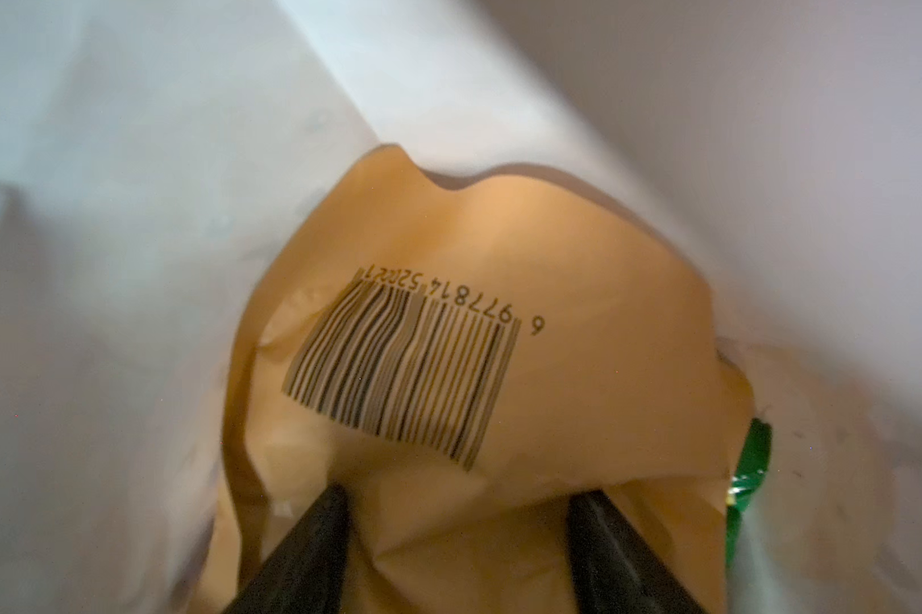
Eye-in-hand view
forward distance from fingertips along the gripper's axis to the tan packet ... 1.6 centimetres.
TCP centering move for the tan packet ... 0.8 centimetres right; 3.9 centimetres up.
